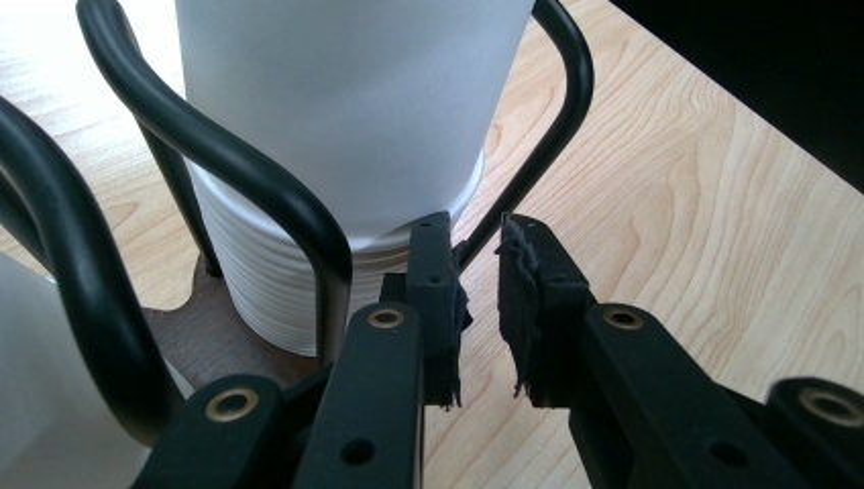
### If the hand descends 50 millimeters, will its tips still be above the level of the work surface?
Yes.

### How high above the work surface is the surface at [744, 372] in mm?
Relative to the work surface, the height of the surface at [744, 372] is 0 millimeters.

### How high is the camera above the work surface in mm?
The camera is 181 millimeters above the work surface.

